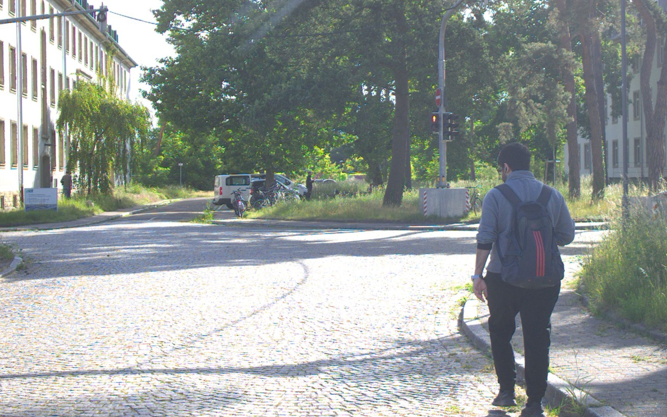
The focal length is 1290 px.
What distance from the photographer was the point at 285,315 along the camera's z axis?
47.5 feet

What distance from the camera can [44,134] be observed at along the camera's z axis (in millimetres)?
64423

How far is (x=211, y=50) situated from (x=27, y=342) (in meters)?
46.5

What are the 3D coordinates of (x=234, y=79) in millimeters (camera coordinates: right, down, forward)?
(-4459, -5787, 58075)

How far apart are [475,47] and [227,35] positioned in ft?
53.2

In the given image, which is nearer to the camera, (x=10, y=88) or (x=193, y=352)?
(x=193, y=352)

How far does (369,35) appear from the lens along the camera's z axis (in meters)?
44.8

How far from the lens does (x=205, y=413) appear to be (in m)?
8.47

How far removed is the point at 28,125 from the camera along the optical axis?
60111mm

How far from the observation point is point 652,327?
37.9 ft

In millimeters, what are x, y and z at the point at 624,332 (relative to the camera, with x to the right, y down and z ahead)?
(2695, 1138, 11957)

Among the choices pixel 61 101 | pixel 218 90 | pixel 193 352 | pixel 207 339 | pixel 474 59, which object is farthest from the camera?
pixel 61 101

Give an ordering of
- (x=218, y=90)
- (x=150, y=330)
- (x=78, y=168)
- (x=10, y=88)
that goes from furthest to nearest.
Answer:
(x=78, y=168) → (x=218, y=90) → (x=10, y=88) → (x=150, y=330)

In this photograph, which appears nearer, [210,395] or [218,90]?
[210,395]

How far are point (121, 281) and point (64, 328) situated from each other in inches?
232

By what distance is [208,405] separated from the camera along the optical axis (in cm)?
866

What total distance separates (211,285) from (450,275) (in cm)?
399

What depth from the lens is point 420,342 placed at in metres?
12.4

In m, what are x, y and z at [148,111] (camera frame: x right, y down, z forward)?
(-10.23, -5.32, 70.93)

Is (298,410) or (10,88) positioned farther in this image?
(10,88)

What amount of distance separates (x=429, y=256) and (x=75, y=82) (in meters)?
54.2

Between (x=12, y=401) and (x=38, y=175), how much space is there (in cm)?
5509

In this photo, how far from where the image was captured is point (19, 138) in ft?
190
